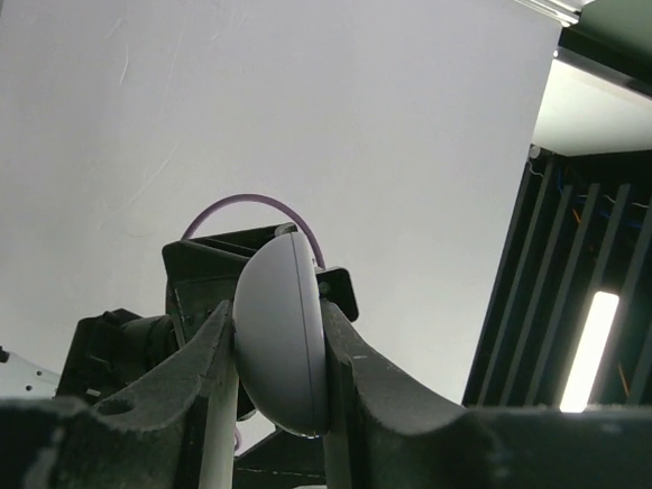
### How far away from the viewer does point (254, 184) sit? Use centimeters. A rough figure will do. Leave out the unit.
82

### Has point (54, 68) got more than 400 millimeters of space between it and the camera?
yes

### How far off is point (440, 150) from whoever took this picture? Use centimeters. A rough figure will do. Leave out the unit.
93

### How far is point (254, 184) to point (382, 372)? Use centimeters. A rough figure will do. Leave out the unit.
76

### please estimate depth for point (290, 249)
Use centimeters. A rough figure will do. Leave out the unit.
11

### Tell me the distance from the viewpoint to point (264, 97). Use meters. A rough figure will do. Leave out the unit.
0.82

